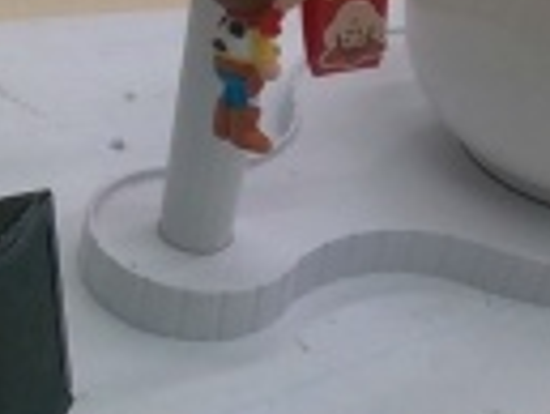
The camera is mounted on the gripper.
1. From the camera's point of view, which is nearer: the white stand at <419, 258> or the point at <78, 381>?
point at <78, 381>
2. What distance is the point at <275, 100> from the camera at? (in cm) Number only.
32.5
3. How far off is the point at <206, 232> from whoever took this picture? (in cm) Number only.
23.9
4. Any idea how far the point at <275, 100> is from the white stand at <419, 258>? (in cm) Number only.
8.5
